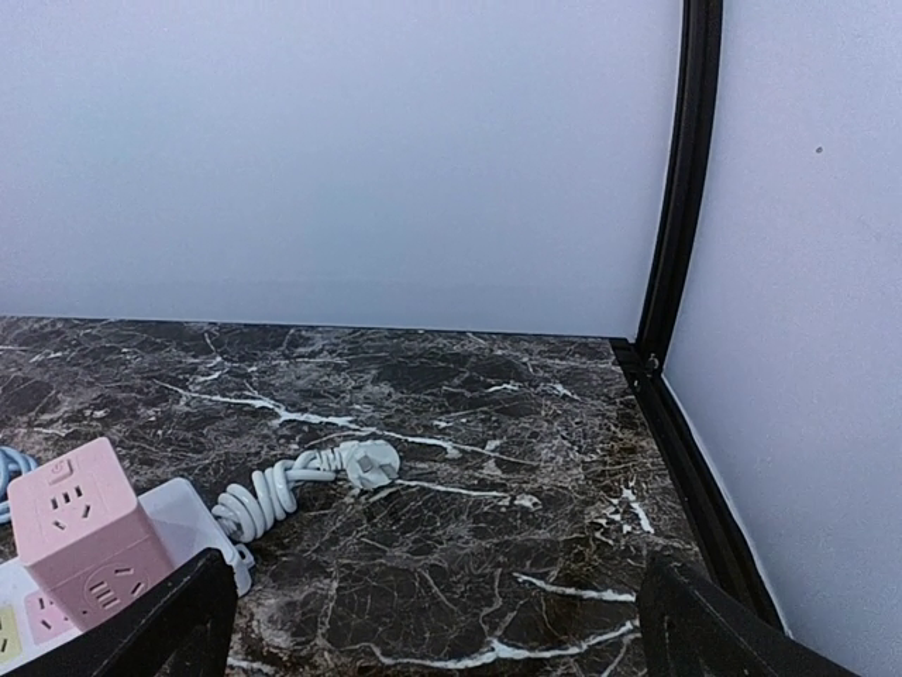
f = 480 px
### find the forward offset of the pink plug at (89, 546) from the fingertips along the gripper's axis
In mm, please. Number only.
31

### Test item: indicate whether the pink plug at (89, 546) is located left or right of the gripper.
left

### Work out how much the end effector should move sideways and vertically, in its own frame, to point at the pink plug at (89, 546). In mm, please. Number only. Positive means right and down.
(-136, 46)

